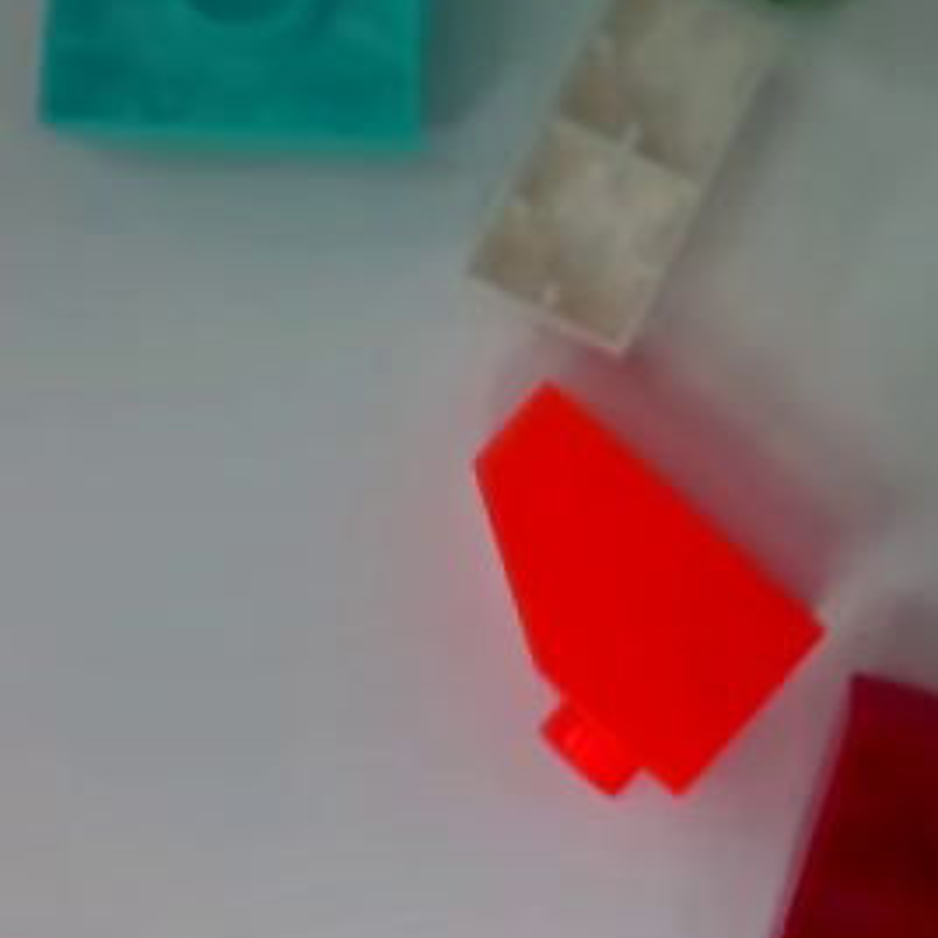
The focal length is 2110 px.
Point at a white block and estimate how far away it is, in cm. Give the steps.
Position in the image: (607, 194)
Opposite edges: (549, 118), (703, 194)
Size in pixels = √((703 - 549)² + (194 - 118)²) = 172 px
Real size ≈ 1.5 cm
Distance = focal length · real size / size in pixels = 2110 · 1.5 / 172 = 18.4 cm
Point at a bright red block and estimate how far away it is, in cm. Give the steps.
Position in the image: (659, 638)
Opposite edges: (484, 500), (737, 731)
Size in pixels = √((737 - 484)² + (731 - 500)²) = 343 px
Real size ≈ 2.9 cm
Distance = focal length · real size / size in pixels = 2110 · 2.9 / 343 = 17.8 cm
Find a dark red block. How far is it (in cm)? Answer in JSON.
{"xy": [925, 782], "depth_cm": 18.0}
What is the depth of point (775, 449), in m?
0.190
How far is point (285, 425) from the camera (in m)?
0.189
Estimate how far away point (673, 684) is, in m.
0.176
